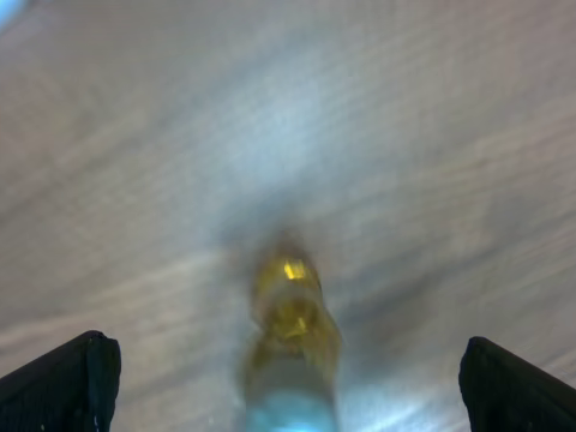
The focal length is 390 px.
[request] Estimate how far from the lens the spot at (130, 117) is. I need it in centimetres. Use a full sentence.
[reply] The spot at (130, 117) lies at roughly 27.3 cm from the camera.
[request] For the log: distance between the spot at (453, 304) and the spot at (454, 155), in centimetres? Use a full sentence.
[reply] The distance of the spot at (453, 304) from the spot at (454, 155) is about 10.5 cm.
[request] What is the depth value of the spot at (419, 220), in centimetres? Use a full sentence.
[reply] The distance from the camera to the spot at (419, 220) is 27.5 cm.
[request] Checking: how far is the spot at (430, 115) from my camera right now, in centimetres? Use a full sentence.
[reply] The depth of the spot at (430, 115) is 27.2 cm.
